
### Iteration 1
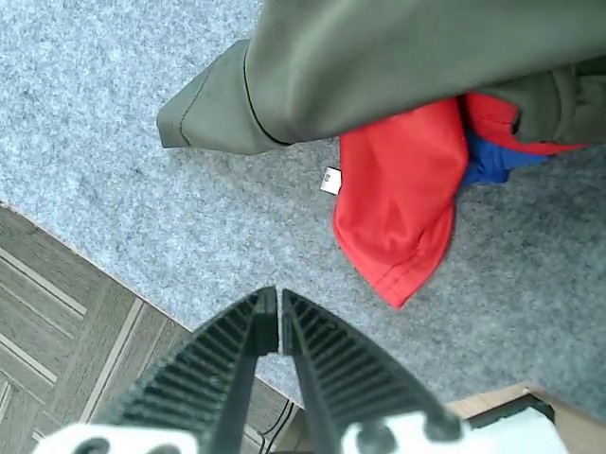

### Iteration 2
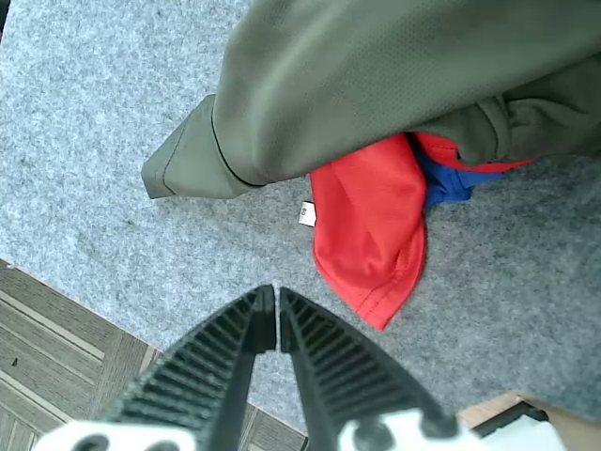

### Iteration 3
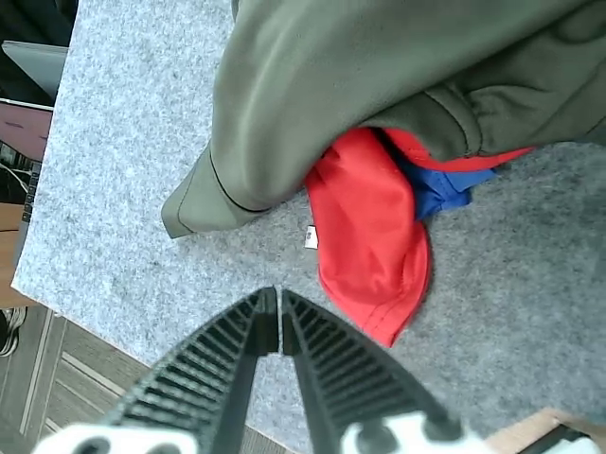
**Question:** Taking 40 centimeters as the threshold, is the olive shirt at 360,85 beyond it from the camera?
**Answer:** Nope.

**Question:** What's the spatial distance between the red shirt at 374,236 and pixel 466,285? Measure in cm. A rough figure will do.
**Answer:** roughly 6 centimeters

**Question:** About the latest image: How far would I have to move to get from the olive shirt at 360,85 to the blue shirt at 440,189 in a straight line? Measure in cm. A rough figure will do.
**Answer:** About 9 centimeters apart.

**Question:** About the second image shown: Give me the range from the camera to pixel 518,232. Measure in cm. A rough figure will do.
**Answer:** Depth: 23 centimeters.

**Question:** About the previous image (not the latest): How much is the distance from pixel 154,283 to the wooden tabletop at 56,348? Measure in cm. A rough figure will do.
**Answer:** Approximately 102 centimeters.

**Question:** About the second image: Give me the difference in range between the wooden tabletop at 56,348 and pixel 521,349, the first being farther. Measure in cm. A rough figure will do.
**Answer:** Approximately 89 centimeters.

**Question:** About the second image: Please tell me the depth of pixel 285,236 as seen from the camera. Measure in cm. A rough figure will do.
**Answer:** Around 27 centimeters.

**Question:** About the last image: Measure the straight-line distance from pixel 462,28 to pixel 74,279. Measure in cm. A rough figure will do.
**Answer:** ~35 centimeters

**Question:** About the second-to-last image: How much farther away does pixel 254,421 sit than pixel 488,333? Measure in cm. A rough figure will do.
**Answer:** About 77 centimeters further away.

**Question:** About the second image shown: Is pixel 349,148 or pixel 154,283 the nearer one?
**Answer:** That's pixel 349,148.

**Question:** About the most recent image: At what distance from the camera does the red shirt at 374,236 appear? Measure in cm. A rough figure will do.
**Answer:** Close to 23 centimeters.

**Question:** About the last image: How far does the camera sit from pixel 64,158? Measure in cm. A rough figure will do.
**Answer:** It's about 38 centimeters away.

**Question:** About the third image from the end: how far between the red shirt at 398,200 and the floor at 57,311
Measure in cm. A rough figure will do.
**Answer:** Looks like 112 centimeters.

